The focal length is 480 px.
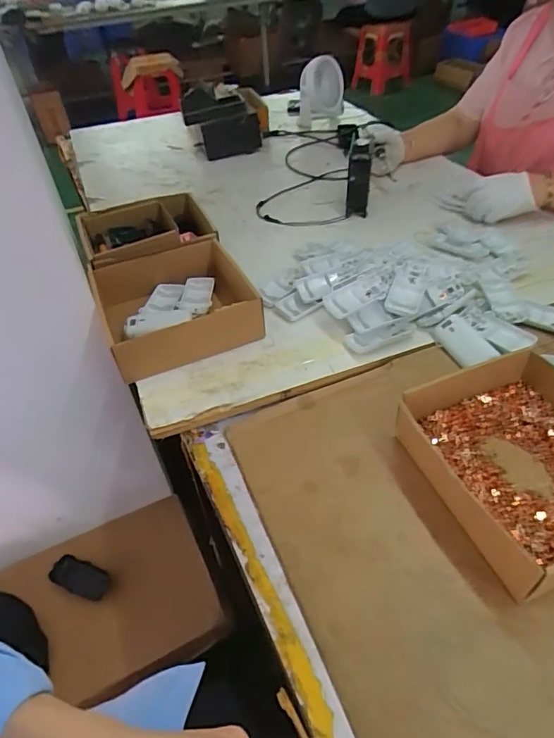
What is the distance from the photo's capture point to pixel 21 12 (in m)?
2.012

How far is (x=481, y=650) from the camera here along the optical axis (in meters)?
0.392

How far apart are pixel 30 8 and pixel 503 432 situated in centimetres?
254.8

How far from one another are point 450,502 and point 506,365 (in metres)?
0.177

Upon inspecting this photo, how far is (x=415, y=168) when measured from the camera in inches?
39.80

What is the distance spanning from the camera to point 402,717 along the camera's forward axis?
14.50 inches

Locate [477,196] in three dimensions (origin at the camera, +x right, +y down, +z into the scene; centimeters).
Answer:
(34.8, -30.1, 83.0)

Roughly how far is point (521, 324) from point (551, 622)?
0.374 metres

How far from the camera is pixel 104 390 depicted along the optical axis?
2.315 feet

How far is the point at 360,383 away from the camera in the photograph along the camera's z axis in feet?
1.993

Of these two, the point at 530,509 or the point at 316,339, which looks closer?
the point at 530,509

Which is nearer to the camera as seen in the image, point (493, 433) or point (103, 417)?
point (493, 433)

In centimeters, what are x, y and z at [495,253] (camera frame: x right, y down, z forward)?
(35.0, -18.5, 76.5)

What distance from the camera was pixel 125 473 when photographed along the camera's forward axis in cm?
83.7

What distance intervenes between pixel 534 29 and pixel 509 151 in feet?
0.839

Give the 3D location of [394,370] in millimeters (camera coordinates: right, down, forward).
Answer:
(152, 2, 620)

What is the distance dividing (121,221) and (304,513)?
56.8 centimetres

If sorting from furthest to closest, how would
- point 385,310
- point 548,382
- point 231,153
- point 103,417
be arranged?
point 231,153 > point 103,417 > point 385,310 > point 548,382

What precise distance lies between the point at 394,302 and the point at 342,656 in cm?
42.6

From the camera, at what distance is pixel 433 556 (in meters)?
0.449

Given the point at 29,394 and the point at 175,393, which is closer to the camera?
the point at 175,393

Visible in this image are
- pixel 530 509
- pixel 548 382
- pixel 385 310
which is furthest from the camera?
pixel 385 310

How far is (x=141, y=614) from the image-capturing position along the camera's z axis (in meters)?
0.800
